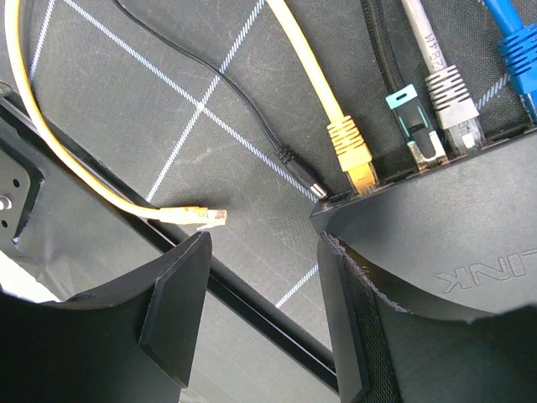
Suppose the image is rotated so its right edge becomes the top edge. Would the thin black plug at 302,175 be above or below the flat black switch at 453,227?
a) below
b) above
a

If I tell the robot to shift its gripper rightward in the camera frame, will that help it reach the flat black switch at 453,227?
a) no
b) yes
b

Looking from the bottom of the picture upward, is the flat black switch at 453,227 seen later than the yellow plug at 352,151?
a) no
b) yes
a

